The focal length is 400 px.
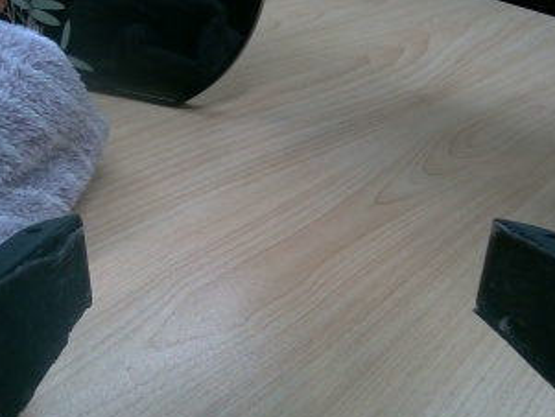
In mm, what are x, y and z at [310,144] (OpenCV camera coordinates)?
(19, -37, 235)

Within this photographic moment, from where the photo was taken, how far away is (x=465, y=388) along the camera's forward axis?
139 millimetres

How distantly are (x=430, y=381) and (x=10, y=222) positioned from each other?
15.4cm

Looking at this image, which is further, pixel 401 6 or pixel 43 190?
pixel 401 6

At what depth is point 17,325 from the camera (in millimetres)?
59

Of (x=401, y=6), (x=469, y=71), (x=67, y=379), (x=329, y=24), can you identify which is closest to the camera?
(x=67, y=379)

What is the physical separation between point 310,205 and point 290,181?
0.019 m

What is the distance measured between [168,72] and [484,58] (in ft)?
0.999

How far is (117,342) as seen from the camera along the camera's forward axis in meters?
0.130

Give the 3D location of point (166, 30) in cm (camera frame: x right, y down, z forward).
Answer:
(-6.3, -10.1, 22.1)

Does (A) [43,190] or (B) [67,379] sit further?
(A) [43,190]

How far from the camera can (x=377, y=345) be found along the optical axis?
146mm

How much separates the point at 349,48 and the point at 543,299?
32.6cm

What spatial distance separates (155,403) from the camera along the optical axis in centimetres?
11.8

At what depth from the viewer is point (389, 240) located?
0.186m

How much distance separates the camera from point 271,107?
0.261 meters

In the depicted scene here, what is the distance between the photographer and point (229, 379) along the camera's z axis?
12.8 centimetres

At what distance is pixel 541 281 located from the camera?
2.95 inches

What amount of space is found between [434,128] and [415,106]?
0.096ft

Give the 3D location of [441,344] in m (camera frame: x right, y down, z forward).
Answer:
(0.059, 0.049, 0.150)

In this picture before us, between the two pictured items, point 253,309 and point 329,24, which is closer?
point 253,309

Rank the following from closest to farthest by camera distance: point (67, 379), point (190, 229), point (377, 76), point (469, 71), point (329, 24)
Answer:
point (67, 379) → point (190, 229) → point (377, 76) → point (469, 71) → point (329, 24)

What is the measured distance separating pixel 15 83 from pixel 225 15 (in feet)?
0.400
